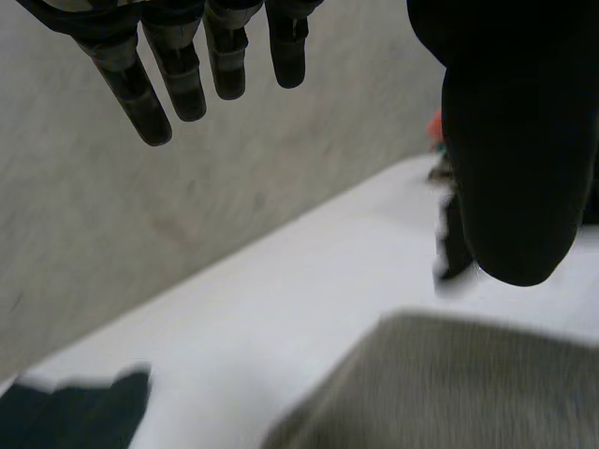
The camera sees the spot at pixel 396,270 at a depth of 17 in.
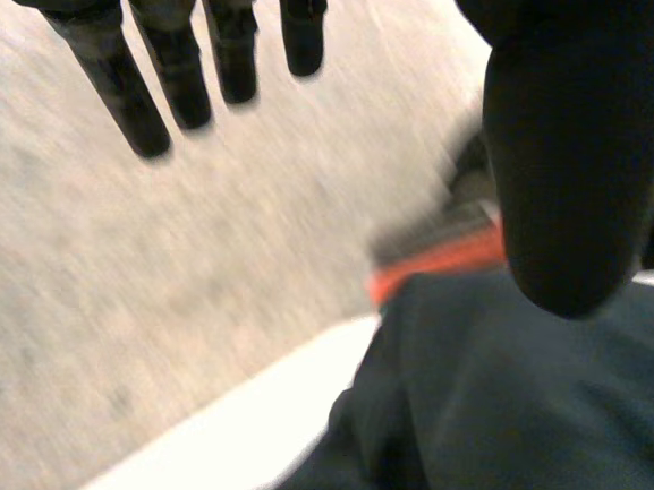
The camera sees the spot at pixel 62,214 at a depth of 22 in.
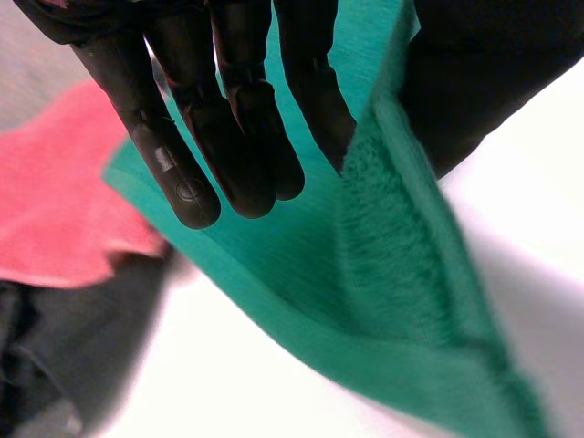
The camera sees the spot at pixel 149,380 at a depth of 10 in.
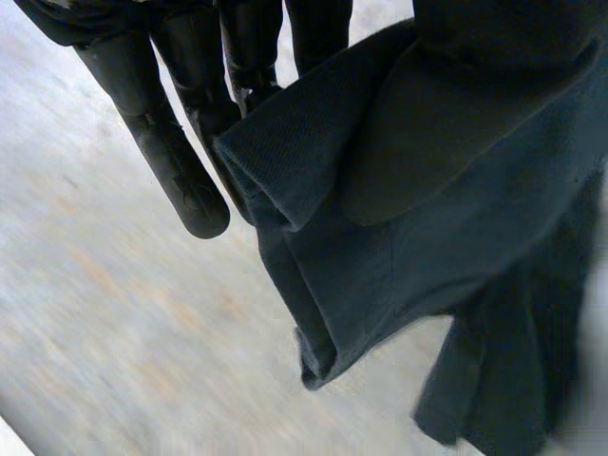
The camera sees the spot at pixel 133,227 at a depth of 23 in.
